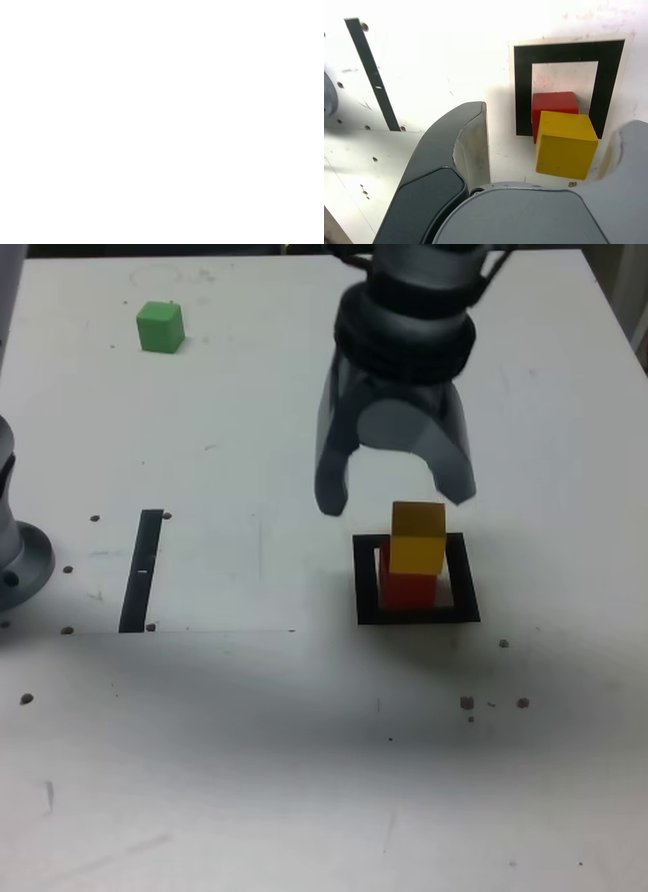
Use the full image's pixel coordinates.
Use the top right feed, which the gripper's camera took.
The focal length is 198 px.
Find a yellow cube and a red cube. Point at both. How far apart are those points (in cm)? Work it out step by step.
Yellow cube: pixel (567, 144), depth ≈ 15.0 cm
Red cube: pixel (554, 102), depth ≈ 18.9 cm
Offset in the image plane ≈ 3.6 cm
Depth offset = 18.9 − 15.0 = 3.9 cm
Total distance = √(offset in the image plane² + depth offset²) = √(3.6² + 3.9²) = 5.3 cm
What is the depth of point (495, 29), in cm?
19.2
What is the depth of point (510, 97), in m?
0.225
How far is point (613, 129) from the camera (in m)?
0.216
